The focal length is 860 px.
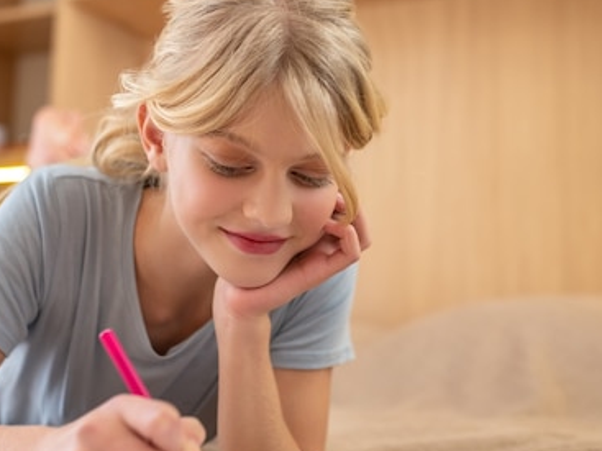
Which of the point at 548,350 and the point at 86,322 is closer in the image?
the point at 86,322

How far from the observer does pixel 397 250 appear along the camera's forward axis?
2567 millimetres

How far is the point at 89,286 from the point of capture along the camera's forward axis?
1.03m

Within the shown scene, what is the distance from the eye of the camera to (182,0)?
0.95 meters

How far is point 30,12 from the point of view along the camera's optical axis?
2752 millimetres

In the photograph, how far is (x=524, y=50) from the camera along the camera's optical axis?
247 centimetres

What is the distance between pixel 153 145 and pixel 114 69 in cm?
201

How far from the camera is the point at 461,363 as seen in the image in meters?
1.89

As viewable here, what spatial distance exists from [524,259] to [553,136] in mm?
345

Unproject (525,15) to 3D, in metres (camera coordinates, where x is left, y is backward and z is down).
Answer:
(-0.62, -2.48, -0.59)

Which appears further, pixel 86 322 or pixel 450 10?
pixel 450 10

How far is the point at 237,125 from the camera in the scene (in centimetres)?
82

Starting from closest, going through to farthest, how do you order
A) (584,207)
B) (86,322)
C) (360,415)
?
(86,322) < (360,415) < (584,207)

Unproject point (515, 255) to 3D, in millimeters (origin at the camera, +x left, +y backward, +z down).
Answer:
(-590, -2439, 82)

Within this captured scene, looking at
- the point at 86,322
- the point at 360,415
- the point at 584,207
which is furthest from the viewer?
the point at 584,207

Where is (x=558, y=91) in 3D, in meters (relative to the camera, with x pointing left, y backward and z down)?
(-0.70, -2.43, -0.37)

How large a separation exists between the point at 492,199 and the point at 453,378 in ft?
2.52

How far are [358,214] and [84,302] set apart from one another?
35cm

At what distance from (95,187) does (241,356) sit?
11.5 inches

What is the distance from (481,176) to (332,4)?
1657 mm

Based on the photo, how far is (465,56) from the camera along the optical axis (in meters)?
2.54

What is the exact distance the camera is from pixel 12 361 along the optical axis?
1098 mm

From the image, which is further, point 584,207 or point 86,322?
point 584,207
